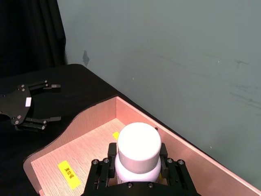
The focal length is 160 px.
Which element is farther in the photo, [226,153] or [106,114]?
[226,153]

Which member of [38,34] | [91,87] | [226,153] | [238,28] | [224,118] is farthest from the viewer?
[38,34]

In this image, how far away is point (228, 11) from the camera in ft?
0.868

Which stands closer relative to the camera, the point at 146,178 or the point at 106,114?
the point at 146,178

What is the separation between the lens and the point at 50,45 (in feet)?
2.799

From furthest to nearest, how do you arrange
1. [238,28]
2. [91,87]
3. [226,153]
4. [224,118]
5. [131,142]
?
[91,87] > [226,153] > [224,118] > [238,28] > [131,142]

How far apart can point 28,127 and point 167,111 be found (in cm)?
33.5

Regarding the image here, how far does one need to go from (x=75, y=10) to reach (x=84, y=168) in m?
0.667

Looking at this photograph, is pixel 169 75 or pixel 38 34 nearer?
pixel 169 75

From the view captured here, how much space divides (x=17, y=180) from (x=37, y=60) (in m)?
0.744

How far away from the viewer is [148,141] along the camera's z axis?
0.124 m

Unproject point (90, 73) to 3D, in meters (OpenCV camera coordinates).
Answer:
(-0.176, -0.112, 0.728)

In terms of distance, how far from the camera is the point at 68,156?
0.261 metres

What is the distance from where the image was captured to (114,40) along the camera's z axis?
0.536 metres

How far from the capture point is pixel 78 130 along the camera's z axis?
0.950ft

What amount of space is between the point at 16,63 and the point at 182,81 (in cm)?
84.4

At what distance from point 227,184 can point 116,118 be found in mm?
221

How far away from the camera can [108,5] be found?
0.498m

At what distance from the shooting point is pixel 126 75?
1.800 feet

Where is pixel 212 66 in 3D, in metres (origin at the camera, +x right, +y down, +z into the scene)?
(0.163, -0.063, 0.315)

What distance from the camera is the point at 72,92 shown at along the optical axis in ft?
1.932

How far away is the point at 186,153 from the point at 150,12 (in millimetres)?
326

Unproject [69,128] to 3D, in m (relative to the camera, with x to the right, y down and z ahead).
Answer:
(-0.102, 0.052, 0.274)
